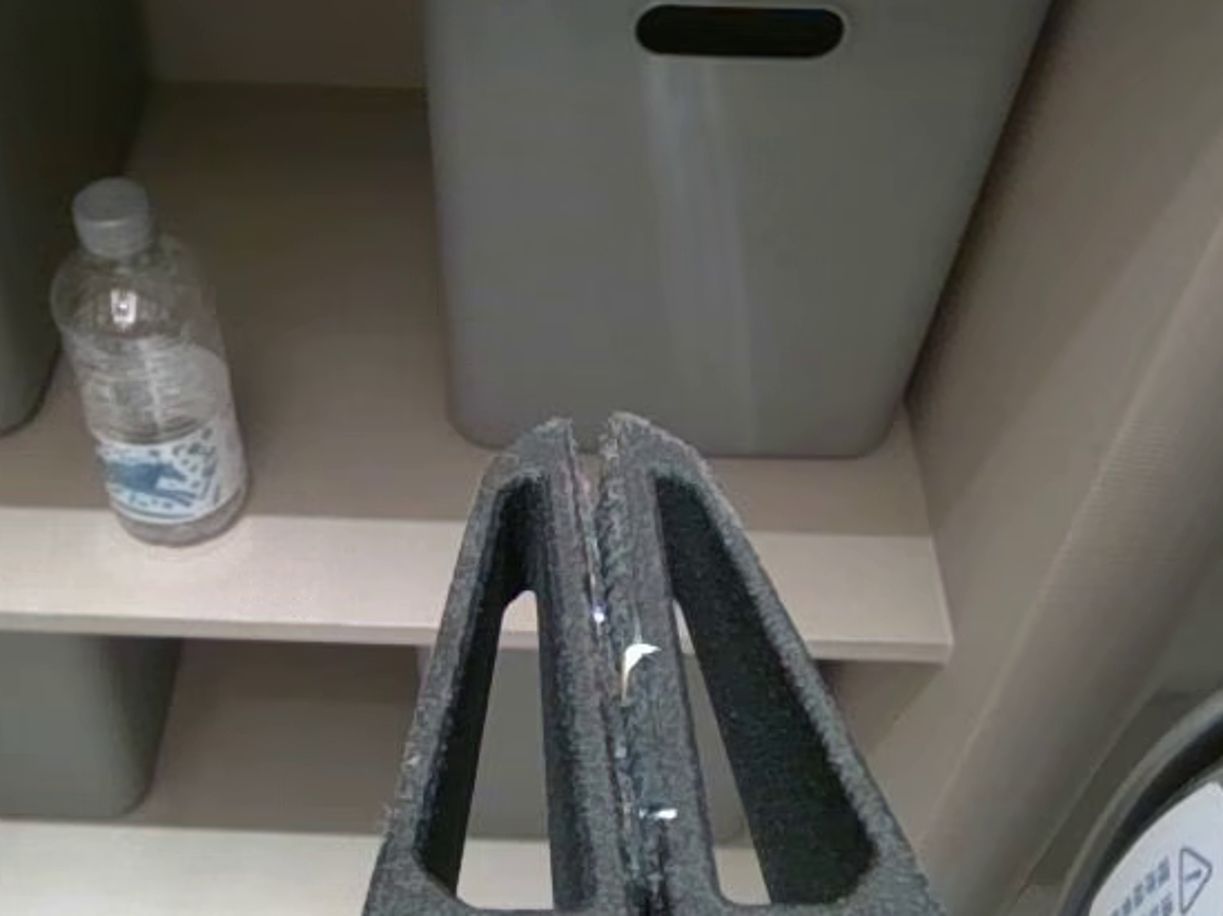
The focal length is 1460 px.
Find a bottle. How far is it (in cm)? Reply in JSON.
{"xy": [134, 313], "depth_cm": 63.6}
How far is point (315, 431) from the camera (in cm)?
79.4
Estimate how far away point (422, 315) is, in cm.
85.5
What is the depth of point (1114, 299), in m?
0.53
